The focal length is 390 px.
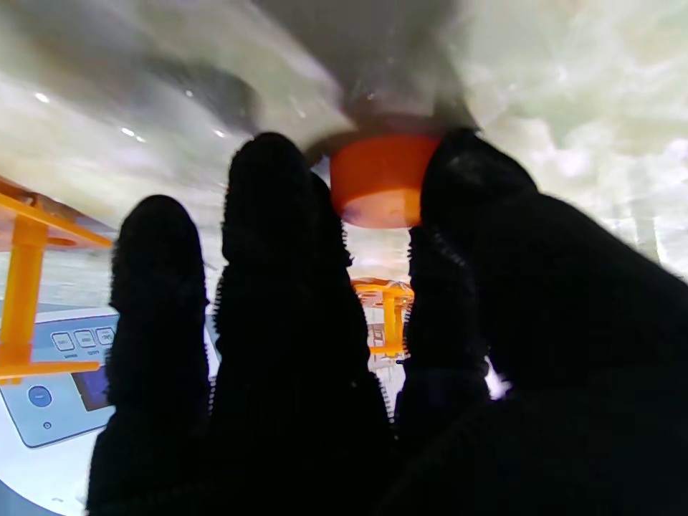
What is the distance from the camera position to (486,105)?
81 millimetres

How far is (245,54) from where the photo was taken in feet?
0.211

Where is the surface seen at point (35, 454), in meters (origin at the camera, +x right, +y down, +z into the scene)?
(-0.396, 0.252, 0.486)

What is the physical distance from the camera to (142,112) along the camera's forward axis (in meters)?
0.079

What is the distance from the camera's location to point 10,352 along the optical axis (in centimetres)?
11.0

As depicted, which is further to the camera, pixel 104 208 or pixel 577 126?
pixel 104 208

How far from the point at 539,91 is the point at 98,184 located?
4.54 inches

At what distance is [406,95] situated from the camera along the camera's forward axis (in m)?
0.076

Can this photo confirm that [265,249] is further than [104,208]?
No

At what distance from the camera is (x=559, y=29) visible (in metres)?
0.061

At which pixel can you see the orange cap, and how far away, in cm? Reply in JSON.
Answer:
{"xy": [379, 179], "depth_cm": 9.2}

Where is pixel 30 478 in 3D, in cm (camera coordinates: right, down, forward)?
(-39.5, 27.7, 47.5)

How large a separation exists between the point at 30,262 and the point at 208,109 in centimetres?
8.7

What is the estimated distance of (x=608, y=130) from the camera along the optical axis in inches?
3.59

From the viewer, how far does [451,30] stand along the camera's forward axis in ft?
0.200

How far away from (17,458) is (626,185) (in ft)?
2.168

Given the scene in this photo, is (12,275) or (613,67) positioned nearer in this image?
(613,67)

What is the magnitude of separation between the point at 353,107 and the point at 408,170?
20mm
